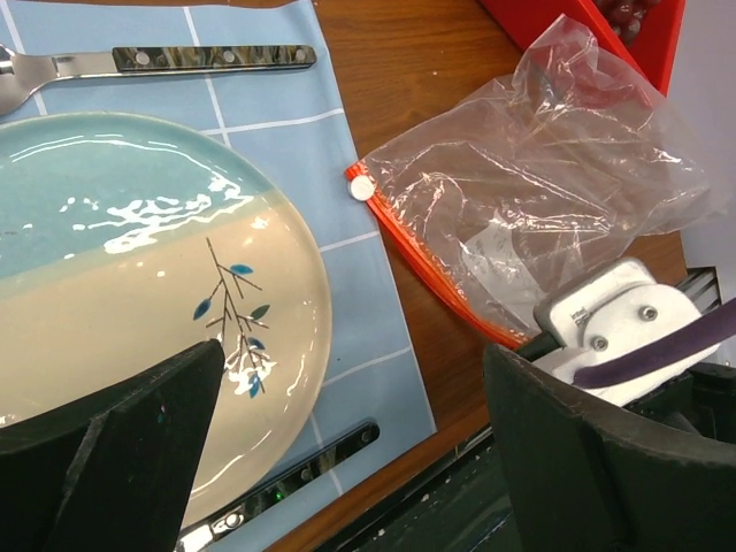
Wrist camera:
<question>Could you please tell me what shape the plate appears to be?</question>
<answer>The plate appears to be round.</answer>
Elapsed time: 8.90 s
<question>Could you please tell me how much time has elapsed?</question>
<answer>The elapsed time is 8.90 s.</answer>
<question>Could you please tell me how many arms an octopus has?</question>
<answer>Eight arms</answer>
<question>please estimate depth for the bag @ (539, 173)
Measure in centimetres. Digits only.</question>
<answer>33.2</answer>
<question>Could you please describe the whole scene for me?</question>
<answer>A blue and cream plate with a leafy branch design sits on a light blue placemat with white lines, with cutlery on either side of it. To the right, a clear plastic bag with an orange-red zip strip lies on a brown wooden surface, near part of a red container. Dark gripper fingers reach in from the bottom of the view.</answer>
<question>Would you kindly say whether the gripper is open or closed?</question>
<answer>It is open.</answer>
